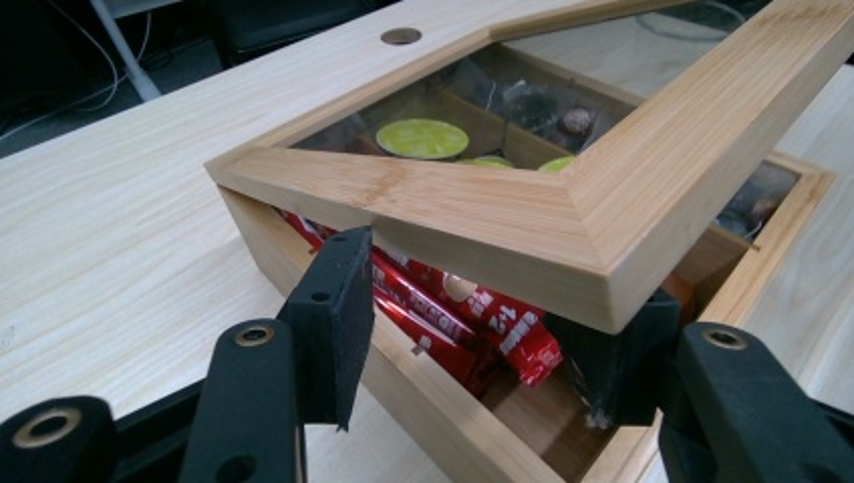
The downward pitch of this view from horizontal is 48°.
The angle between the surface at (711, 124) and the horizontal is 18°.
